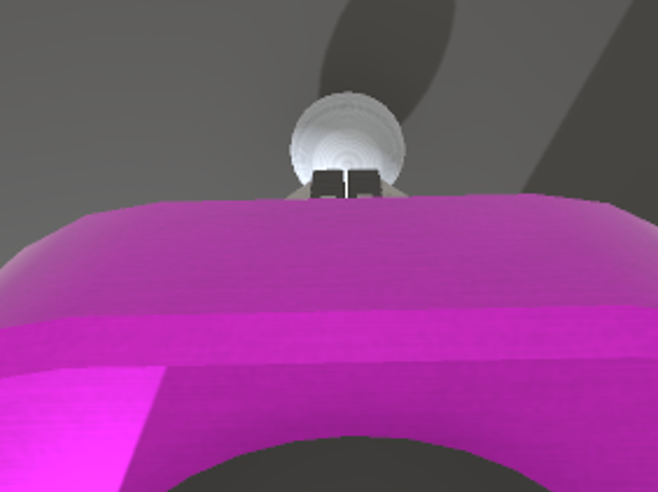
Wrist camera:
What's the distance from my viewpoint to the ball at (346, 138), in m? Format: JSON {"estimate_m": 0.20}
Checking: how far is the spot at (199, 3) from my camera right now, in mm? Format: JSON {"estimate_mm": 222}
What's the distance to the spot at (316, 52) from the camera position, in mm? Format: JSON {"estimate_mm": 229}
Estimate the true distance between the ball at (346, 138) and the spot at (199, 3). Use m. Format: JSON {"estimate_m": 0.08}
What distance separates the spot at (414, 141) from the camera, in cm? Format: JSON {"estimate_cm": 24}
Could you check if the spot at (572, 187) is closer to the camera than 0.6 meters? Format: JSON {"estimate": true}
